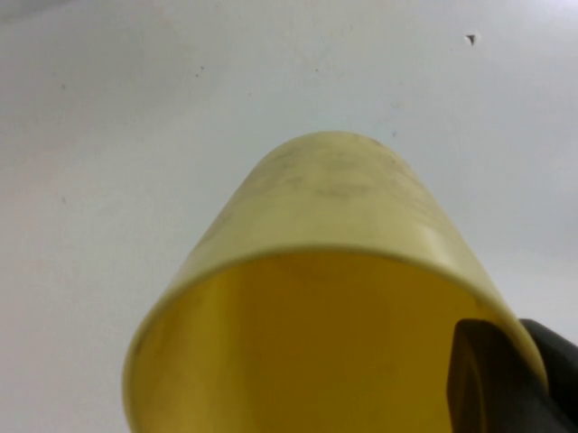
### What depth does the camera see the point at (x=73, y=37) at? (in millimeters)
I'd say 255 mm.

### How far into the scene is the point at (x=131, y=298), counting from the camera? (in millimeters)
It's roughly 266 mm from the lens.

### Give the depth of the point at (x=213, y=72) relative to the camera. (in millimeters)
About 279 mm from the camera.

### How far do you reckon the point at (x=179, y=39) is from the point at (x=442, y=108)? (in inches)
Around 6.3 in.

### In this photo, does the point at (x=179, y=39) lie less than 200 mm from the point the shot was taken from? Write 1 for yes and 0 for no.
0

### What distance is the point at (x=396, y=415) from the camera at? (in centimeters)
About 14.6 cm.

